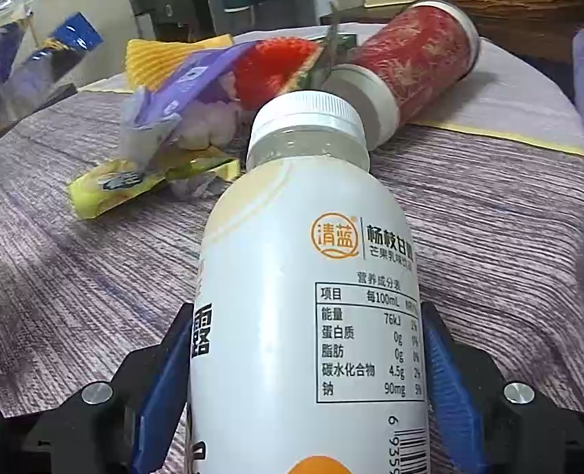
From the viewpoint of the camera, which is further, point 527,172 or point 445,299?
point 527,172

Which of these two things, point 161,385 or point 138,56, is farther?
point 138,56

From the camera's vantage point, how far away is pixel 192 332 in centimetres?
9.9

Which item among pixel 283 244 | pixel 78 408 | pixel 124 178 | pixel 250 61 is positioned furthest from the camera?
pixel 250 61

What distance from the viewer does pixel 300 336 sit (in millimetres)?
84

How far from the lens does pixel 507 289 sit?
0.179m

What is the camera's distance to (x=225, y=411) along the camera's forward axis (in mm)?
80

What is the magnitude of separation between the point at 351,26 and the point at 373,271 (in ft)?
2.183

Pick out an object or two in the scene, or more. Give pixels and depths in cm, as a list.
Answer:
- drink bottle (307, 364): 8.1 cm
- red paper cup (417, 48): 29.1 cm
- purple bag (184, 82): 30.1 cm
- yellow packet (142, 178): 28.7 cm

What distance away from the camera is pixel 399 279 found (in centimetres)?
9.7

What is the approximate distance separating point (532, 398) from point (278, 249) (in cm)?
6.3

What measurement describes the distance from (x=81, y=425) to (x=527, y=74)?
470 mm

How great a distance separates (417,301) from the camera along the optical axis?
10.2cm

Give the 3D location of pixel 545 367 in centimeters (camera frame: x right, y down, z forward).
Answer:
(11.7, 6.4, 16.6)

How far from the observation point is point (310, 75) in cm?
22.1

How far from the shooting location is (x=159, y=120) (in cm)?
27.5

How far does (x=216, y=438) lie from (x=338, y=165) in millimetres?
72

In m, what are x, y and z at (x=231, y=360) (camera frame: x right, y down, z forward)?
(-0.013, 0.026, 0.085)
